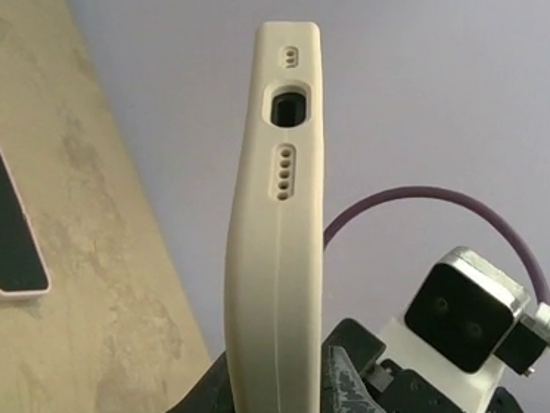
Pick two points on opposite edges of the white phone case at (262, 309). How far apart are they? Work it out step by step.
Physical size ~ 1.2 cm
Opposite edges: (224, 309), (320, 311)
Size in the image = sqrt((320 - 224)**2 + (311 - 309)**2) = 96 px
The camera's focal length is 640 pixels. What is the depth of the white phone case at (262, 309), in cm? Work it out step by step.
Distance = focal length * physical size / size in the image = 640 * 1.2 / 96 = 8.0 cm
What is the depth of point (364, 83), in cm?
83.1
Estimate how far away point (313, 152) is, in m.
0.090
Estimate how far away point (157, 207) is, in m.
0.858
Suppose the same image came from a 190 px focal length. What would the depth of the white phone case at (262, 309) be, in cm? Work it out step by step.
Distance = focal length * physical size / size in the image = 190 * 1.2 / 96 = 2.4 cm
